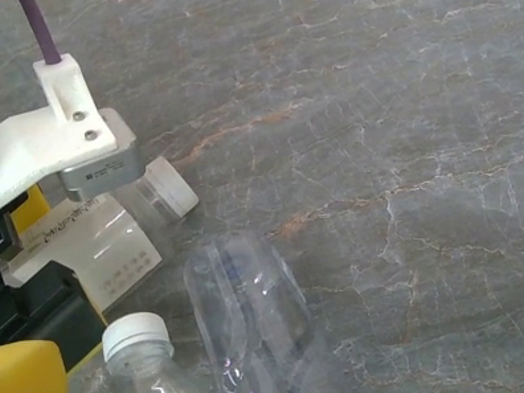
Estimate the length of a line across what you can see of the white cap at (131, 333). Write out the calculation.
True size ~ 3.3 cm
Edges: (101, 343), (165, 323)
Apparent size = sqrt((165 - 101)**2 + (343 - 323)**2) = 67 px
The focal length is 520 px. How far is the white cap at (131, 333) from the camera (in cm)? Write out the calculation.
Distance = focal length * true size / apparent size = 520 * 3.3 / 67 = 25.6 cm
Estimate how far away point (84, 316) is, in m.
0.243
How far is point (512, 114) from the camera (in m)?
0.324
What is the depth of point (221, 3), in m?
0.509
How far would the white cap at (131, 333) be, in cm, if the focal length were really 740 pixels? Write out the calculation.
Distance = focal length * true size / apparent size = 740 * 3.3 / 67 = 36.4 cm
